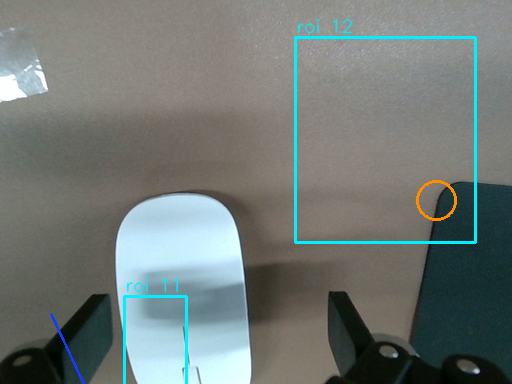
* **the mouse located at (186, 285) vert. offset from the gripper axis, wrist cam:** Up by 0.2 inches
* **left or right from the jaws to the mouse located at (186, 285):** Left
